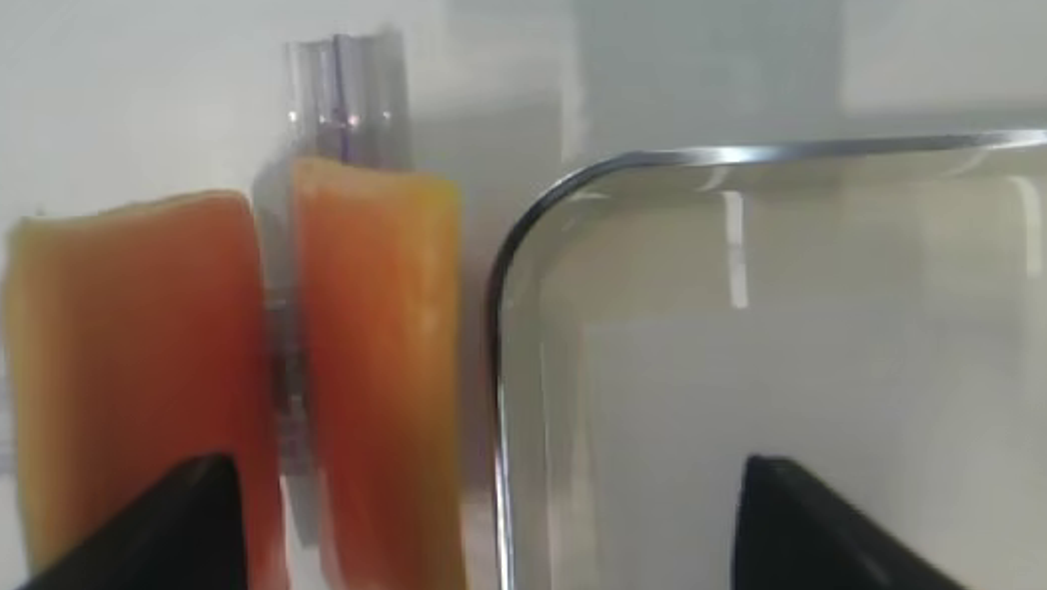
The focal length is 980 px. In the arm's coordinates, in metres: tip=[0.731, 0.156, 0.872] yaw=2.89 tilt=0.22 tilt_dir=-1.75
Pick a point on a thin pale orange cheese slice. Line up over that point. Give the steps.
Thin pale orange cheese slice: at (132, 307)
Spot straight below the gripper: (491, 347)
Error right in the picture ≈ -0.046 m
Error up in the picture ≈ 0.022 m
Picture right, in the arm's axes = (cos(yaw), sin(yaw)) = (cos(2.89), sin(2.89)) = (-0.969, 0.249)
Picture up, in the arm's axes = (-sin(yaw), cos(yaw)) = (-0.249, -0.969)
Move = error right * picture right + error up * picture up = -0.046 * (-0.969, 0.249) + 0.022 * (-0.249, -0.969) = (0.039, -0.033) m
New position = tip + move = (0.731, 0.156) + (0.039, -0.033) = (0.770, 0.123) m
Distance to move = sqrt(0.039^2 + (-0.033)^2) = 0.051 m
Lined up before the move (within 0.02 m)? 0.051 >= 0.02, so no
